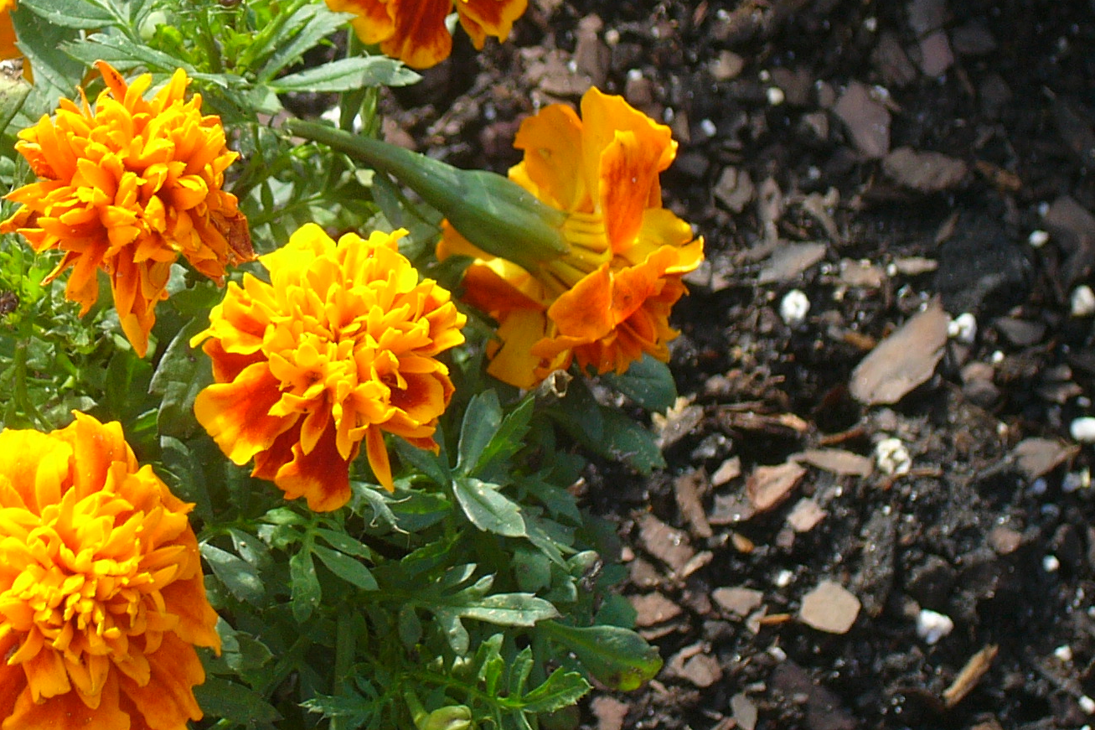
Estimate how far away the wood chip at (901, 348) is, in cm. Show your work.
Edges: (851, 393), (948, 318)
True size ≈ 2.5 cm
Size in pixels = sqrt((948 - 851)^2 + (393 - 318)^2) = 123 px
Focal length ≈ 4250 px
Distance = focal length * true size / size in pixels = 4250 * 2.5 / 123 = 86.4 cm
